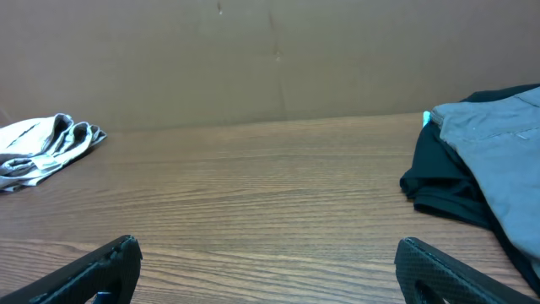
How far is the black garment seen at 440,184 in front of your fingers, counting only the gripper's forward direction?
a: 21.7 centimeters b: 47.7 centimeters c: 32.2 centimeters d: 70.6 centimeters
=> a
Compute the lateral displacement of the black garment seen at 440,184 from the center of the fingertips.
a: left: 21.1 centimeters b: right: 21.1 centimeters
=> b
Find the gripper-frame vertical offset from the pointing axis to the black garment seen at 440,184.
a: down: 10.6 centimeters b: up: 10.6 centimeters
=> a
